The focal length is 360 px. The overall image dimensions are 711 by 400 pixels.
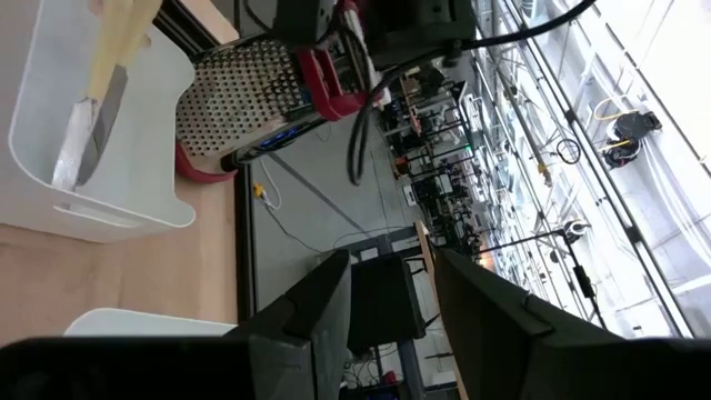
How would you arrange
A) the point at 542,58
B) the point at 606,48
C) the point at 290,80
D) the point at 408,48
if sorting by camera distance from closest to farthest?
the point at 408,48 < the point at 290,80 < the point at 606,48 < the point at 542,58

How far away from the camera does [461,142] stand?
476.6cm

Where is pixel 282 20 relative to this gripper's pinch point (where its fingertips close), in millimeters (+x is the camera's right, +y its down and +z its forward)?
(-65, -151, 150)

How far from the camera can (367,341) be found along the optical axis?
2.203m

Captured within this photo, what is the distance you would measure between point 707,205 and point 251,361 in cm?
395.0

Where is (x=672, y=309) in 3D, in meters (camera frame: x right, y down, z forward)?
(2.753, 0.934, 3.094)

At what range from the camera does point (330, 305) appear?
0.229ft

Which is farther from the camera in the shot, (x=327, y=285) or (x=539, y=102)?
(x=539, y=102)

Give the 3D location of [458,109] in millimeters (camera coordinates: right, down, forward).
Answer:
(1376, -1259, 4857)

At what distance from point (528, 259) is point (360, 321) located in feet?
9.033

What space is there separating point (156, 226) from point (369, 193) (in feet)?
15.914

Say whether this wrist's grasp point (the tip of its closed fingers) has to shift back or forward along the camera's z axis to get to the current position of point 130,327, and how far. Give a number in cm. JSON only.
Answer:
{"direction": "forward", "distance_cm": 12.5}

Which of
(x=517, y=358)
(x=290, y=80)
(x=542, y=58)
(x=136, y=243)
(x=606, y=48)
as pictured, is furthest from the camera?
(x=542, y=58)

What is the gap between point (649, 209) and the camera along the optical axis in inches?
132.38

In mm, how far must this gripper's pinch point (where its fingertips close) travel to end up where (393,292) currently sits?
2262

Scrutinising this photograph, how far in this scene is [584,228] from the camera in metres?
3.923

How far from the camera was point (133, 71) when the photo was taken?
349mm

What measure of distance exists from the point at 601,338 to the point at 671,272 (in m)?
4.250

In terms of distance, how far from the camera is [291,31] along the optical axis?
0.261m

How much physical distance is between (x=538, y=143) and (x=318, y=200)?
2.829 m

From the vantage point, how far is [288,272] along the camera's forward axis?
7.907 feet

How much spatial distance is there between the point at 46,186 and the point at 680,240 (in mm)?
4172

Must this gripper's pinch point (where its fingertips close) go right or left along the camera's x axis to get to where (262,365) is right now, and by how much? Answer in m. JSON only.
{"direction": "left", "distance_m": 0.020}

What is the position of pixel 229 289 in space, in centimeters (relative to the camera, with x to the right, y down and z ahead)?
(-15.9, 10.9, 44.7)

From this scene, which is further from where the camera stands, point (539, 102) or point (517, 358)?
point (539, 102)

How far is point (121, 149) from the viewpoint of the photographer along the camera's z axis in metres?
0.345
